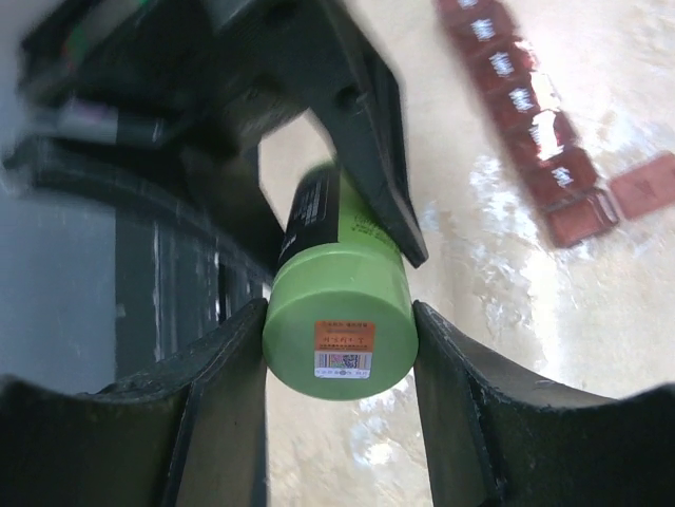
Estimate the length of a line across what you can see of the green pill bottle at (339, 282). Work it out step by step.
Actual span ~ 4.3 cm
Opposite edges: (279, 271), (410, 296)
Apparent span = sqrt((410 - 279)**2 + (296 - 271)**2) = 133 px
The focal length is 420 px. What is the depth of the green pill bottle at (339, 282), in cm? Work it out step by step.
Distance from the camera = focal length * actual span / apparent span = 420 * 4.3 / 133 = 13.6 cm
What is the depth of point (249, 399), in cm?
11.1
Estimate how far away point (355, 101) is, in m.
0.117
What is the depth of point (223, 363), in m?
0.089
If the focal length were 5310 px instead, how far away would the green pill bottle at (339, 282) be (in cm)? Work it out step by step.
Distance from the camera = focal length * actual span / apparent span = 5310 * 4.3 / 133 = 171.7 cm
